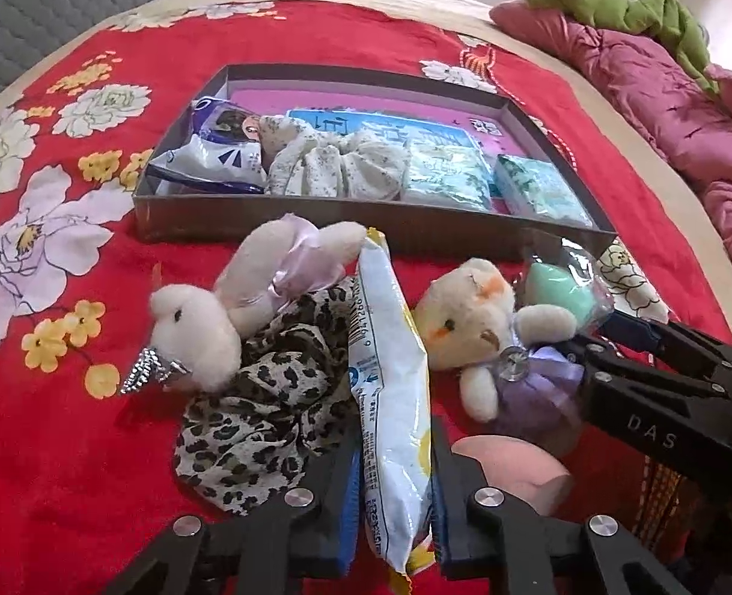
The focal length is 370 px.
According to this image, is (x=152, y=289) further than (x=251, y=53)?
No

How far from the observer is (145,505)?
0.109 metres

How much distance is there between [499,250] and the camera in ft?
0.699

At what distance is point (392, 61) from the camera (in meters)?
0.404

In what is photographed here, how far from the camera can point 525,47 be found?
2.448 ft

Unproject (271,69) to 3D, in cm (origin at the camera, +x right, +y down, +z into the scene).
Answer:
(-9.5, -22.2, 30.4)

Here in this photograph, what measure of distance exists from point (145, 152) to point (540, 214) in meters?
0.280

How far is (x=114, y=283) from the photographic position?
6.19 inches

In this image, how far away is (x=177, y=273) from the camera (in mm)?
169

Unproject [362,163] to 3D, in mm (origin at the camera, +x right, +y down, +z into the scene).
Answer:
(-3, -78, 206)

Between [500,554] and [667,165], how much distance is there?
0.824m

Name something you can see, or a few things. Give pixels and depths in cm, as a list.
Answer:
- long snack bag [390, 393]: 10.0 cm

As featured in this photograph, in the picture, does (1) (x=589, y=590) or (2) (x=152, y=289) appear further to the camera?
(2) (x=152, y=289)

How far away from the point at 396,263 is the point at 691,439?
16.5 centimetres

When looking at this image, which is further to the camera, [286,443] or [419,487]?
[286,443]

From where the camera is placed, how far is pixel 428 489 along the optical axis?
83 mm

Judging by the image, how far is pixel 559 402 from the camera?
0.437 ft

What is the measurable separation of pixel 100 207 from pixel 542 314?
265 mm
